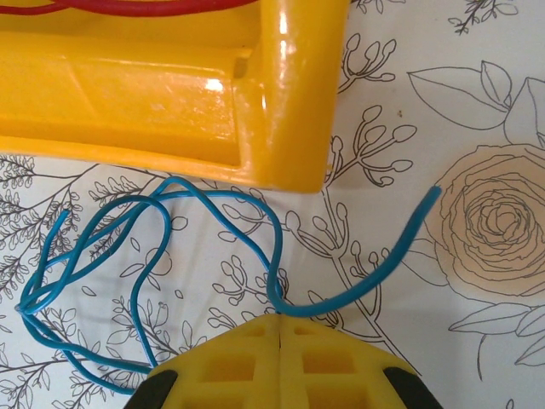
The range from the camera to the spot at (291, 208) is 9 cm.
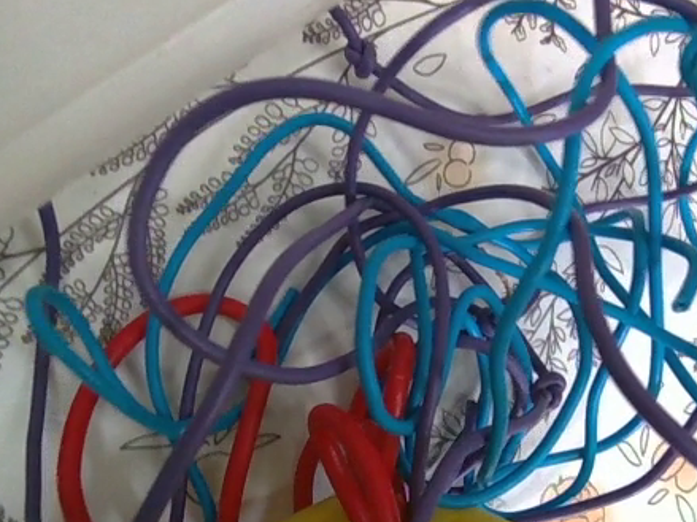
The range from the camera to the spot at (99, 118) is 6 cm.
